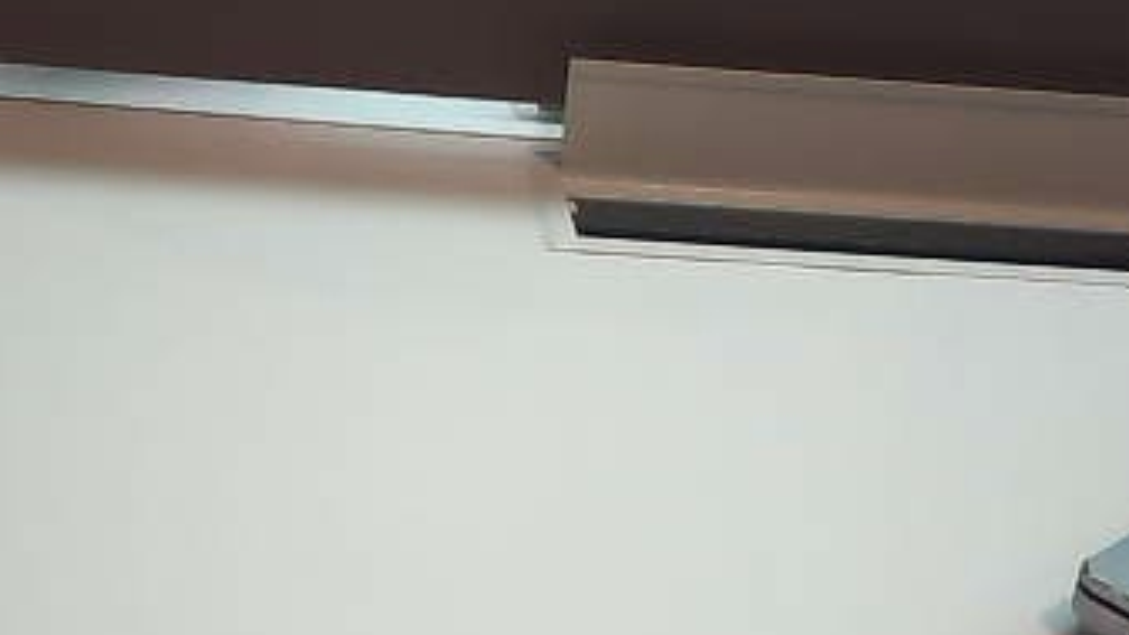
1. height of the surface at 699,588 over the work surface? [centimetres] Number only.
0.0
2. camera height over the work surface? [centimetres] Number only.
23.5
